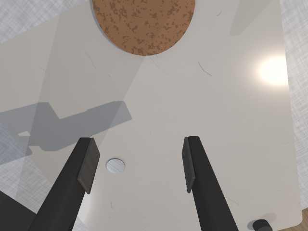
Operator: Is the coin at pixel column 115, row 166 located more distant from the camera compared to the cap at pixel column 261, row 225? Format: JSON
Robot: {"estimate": false}
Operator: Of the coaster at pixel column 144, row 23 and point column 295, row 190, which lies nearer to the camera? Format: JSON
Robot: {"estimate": "coaster at pixel column 144, row 23"}
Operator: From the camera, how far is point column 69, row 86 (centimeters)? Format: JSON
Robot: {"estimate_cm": 18.3}
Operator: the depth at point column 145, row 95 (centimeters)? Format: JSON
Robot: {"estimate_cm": 18.8}
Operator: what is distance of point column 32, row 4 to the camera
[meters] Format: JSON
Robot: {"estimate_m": 0.155}
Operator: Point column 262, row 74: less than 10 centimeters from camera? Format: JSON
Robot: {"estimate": false}
